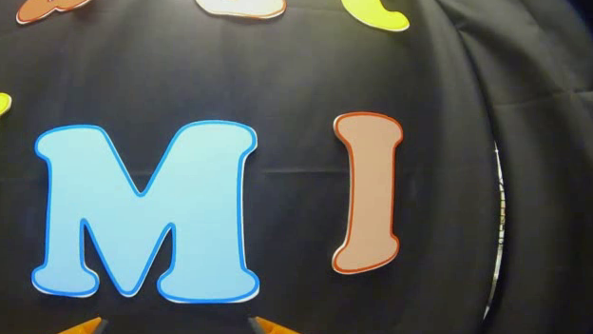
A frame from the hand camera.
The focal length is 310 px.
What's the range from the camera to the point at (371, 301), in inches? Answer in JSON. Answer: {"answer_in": 19.7}
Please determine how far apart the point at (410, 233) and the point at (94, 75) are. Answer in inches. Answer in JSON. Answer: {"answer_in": 24.9}
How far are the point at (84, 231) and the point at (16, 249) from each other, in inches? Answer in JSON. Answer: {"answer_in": 5.6}
